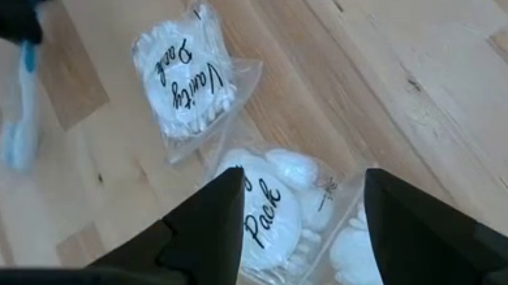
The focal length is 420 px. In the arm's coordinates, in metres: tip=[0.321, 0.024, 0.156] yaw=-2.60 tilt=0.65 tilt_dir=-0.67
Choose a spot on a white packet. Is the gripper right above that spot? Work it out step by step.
White packet: at (199, 83)
Going straight down, the gripper lands at: (347, 203)
Gap right in the image ≈ -0.093 m
Gap up in the image ≈ 0.077 m
Image right, in the arm's axes = (cos(yaw), sin(yaw)) = (cos(-2.60), sin(-2.60)) = (-0.857, -0.516)
Image up, in the arm's axes = (-sin(yaw), cos(yaw)) = (0.516, -0.857)
Move = gap right × image right + gap up × image up = -0.093 × (-0.857, -0.516) + 0.077 × (0.516, -0.857) = (0.119, -0.018) m
Goal = tip + move = (0.321, 0.024) + (0.119, -0.018) = (0.440, 0.006) m
Distance to move = √(0.119² + (-0.018)²) = 0.120 m
Lined up (within 0.02 m)? 0.120 ≥ 0.02, so no
